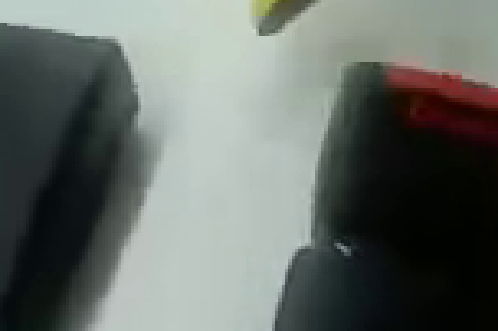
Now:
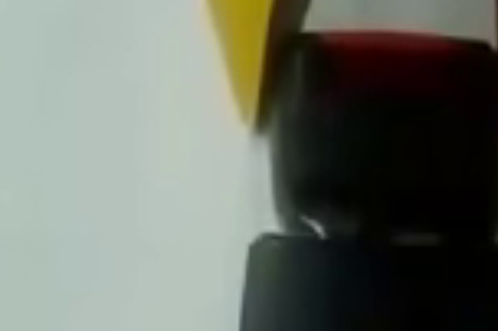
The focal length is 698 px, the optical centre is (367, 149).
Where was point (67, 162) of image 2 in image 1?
out of view
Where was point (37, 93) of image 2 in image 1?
out of view
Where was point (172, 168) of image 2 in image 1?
out of view
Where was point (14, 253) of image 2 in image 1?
out of view
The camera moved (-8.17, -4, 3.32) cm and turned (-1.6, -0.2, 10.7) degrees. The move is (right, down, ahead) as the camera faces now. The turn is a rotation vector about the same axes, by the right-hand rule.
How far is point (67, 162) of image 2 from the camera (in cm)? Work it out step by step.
In image 1: out of view, so can't triangulate
Estimated depth ≈ 16.5 cm
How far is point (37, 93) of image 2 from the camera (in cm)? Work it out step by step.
In image 1: out of view, so can't triangulate
Estimated depth ≈ 17.8 cm
